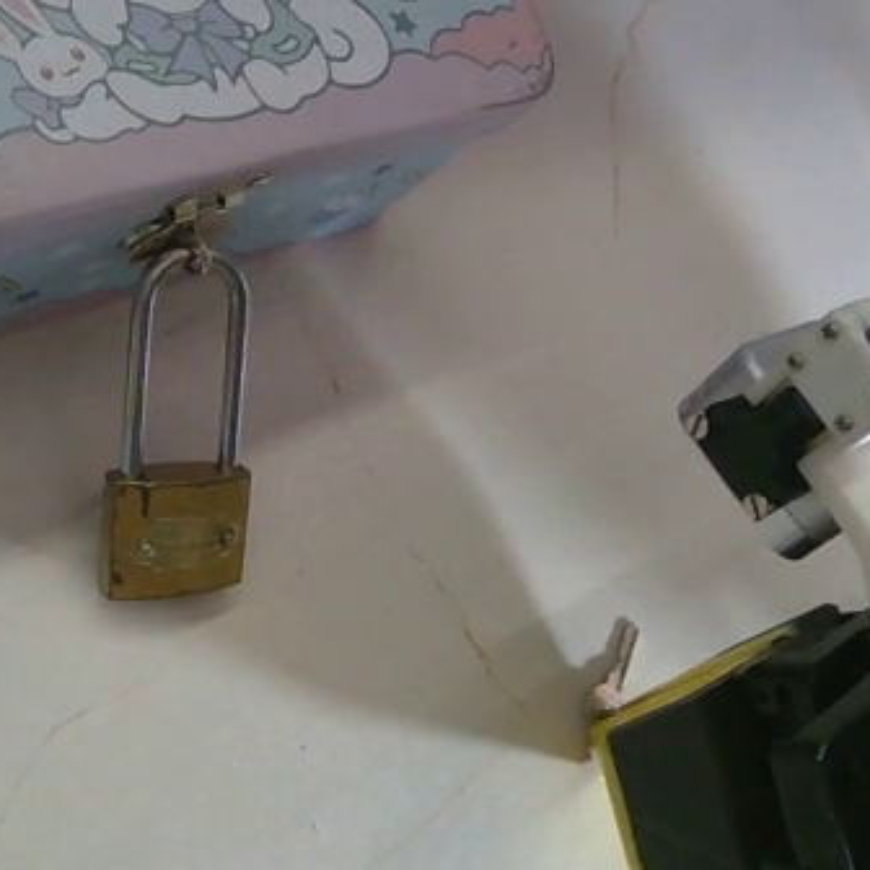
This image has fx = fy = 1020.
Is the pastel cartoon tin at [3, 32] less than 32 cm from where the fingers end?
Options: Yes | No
Yes
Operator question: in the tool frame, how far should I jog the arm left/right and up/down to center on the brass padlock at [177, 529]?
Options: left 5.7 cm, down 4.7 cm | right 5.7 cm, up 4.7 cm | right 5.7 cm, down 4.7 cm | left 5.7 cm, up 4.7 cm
left 5.7 cm, down 4.7 cm
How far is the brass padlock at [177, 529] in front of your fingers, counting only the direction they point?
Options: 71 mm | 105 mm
105 mm
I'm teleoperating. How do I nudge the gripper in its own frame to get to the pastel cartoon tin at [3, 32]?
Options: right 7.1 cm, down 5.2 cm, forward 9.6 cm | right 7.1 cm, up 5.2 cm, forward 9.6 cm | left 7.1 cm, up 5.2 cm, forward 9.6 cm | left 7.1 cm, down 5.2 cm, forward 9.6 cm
left 7.1 cm, up 5.2 cm, forward 9.6 cm
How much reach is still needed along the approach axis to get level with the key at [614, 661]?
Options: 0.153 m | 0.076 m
0.153 m
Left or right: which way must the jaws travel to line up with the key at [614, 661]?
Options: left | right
right
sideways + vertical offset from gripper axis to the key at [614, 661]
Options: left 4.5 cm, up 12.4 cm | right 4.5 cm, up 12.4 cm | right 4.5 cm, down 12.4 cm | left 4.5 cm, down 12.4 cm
right 4.5 cm, down 12.4 cm
